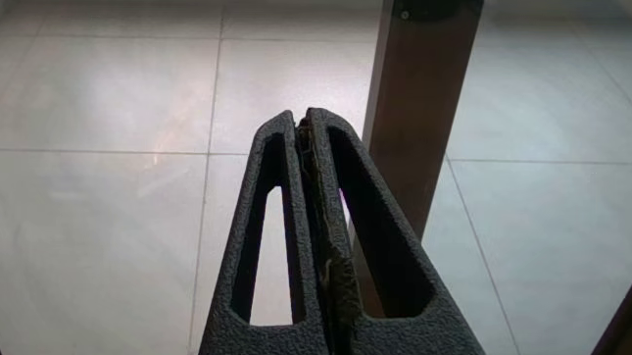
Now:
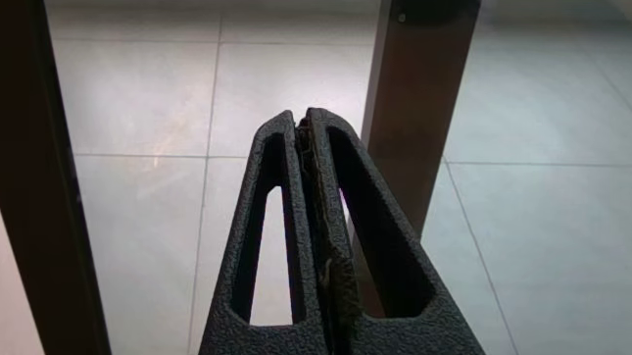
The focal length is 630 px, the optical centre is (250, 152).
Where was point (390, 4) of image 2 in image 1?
[393, 0]
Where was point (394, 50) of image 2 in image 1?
[396, 47]
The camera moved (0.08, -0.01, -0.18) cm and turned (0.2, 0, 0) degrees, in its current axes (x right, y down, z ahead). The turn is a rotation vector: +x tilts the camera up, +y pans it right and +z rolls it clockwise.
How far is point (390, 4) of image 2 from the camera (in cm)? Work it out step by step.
Same point in image 1: (393, 0)
Lens distortion: small
Without the rotation = (393, 0) rotated by (-0.2, 0, 0) degrees = (393, 2)
Parallax in x = 393 − 390 = 3 px, too small to triangulate
Depth by eye ≈ 49.9 cm
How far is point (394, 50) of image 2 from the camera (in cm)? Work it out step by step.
Same point in image 1: (396, 47)
Lens distortion: small
Without the rotation = (396, 47) rotated by (-0.2, 0, 0) degrees = (396, 49)
Parallax in x = 396 − 394 = 2 px, too small to triangulate
Depth by eye ≈ 52.5 cm
